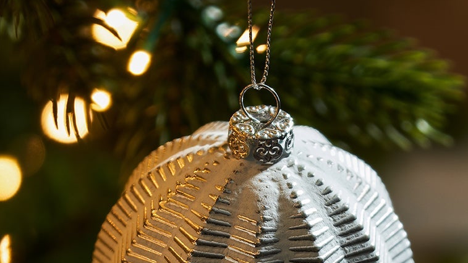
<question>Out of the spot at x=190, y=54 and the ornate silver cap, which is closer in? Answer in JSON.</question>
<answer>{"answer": "ornate silver cap"}</answer>
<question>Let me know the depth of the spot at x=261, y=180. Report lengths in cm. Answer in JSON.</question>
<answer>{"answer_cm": 34.3}</answer>
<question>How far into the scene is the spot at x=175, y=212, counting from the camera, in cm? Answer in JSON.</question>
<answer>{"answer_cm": 34.3}</answer>
